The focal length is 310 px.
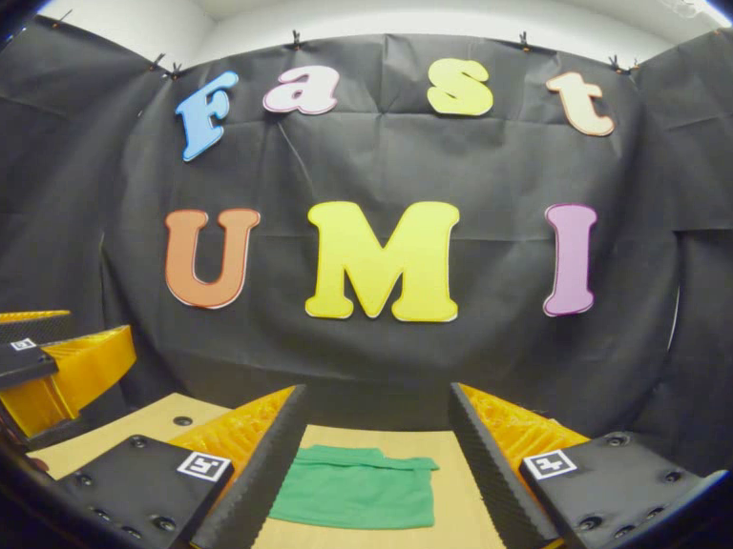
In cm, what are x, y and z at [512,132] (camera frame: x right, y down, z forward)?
(40.8, -44.9, 70.1)

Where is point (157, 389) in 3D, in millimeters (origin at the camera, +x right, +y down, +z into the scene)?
(-664, 425, 738)

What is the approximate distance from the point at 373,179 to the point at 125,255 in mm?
808

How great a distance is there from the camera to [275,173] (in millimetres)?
733

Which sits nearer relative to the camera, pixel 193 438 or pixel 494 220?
pixel 193 438

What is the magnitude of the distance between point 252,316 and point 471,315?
1.709 feet

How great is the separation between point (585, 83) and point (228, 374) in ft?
5.221

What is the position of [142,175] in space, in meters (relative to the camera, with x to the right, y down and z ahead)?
(-0.743, -0.353, 0.757)

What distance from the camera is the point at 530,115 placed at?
2.295 feet

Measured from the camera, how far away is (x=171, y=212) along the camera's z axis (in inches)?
29.49

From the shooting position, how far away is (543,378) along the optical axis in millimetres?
649

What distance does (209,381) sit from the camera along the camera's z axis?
28.32 inches

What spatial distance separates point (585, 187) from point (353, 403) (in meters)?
0.893

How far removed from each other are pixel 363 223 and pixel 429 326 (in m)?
0.310

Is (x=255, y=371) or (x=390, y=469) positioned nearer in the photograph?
(x=390, y=469)

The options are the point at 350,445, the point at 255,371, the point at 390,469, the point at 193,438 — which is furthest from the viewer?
the point at 255,371

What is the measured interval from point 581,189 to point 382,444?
0.913 m

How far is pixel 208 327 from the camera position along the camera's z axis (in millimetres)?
717

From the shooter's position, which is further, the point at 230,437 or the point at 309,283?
the point at 309,283

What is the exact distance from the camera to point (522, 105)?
2.316 ft

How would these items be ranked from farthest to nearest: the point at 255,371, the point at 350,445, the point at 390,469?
the point at 255,371
the point at 350,445
the point at 390,469

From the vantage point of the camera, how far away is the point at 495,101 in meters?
0.718

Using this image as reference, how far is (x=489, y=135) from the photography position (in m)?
0.705
